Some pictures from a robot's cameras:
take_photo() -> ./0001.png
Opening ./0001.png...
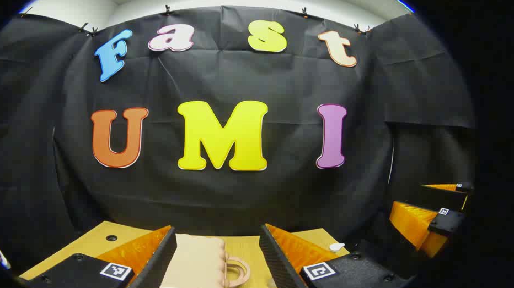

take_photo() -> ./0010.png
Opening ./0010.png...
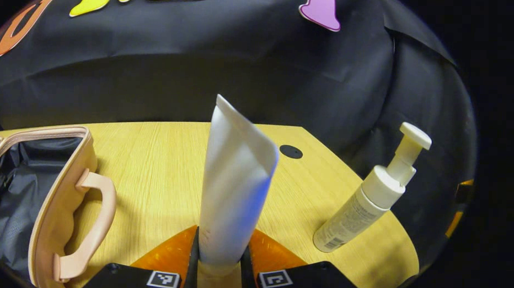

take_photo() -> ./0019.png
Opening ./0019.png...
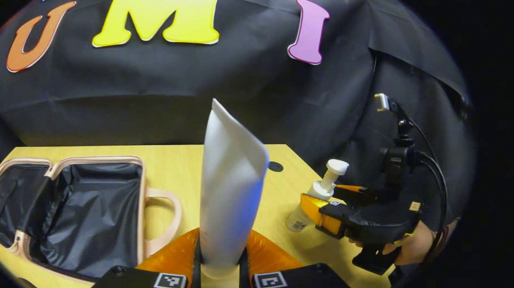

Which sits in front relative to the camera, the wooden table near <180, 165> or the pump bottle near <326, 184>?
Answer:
The pump bottle
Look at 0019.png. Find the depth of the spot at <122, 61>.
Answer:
0.296 metres
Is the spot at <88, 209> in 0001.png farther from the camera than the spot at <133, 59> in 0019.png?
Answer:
Yep
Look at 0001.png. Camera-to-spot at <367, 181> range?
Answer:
0.727 metres
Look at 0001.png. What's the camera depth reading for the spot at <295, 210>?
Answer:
0.689 metres
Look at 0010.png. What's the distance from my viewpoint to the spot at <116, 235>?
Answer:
0.118 metres
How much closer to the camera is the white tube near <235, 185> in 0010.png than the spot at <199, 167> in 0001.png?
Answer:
0.531 metres
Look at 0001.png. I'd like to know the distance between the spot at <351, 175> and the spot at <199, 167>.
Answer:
0.670 metres
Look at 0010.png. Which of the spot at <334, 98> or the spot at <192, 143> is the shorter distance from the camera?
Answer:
The spot at <192, 143>
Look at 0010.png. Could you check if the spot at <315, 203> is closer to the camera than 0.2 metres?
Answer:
Nope
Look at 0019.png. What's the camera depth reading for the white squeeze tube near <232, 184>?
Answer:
0.075 metres
